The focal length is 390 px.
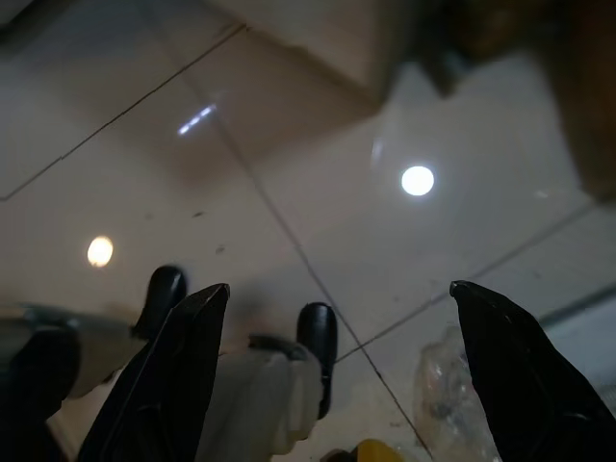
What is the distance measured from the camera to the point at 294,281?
0.644 metres

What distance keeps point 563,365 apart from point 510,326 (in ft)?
0.040

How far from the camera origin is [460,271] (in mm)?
605

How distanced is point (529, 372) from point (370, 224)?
556 millimetres

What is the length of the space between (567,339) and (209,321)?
24.51 inches

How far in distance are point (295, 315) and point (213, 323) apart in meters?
0.555

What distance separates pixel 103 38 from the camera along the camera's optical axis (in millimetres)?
777

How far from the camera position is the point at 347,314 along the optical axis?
0.631 m

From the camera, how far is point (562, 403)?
0.068m

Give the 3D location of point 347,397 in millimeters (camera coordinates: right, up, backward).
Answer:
(64, -278, -627)

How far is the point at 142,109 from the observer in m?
0.704

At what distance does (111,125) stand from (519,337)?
782mm

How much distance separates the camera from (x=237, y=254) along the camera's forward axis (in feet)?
2.147

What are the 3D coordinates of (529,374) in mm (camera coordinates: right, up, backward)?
(43, -29, -76)

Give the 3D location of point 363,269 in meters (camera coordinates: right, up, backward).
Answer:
(0.089, -0.071, -0.629)

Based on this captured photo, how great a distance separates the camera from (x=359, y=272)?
2.066 feet

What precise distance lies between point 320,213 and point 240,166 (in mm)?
157

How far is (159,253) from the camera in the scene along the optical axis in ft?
2.191
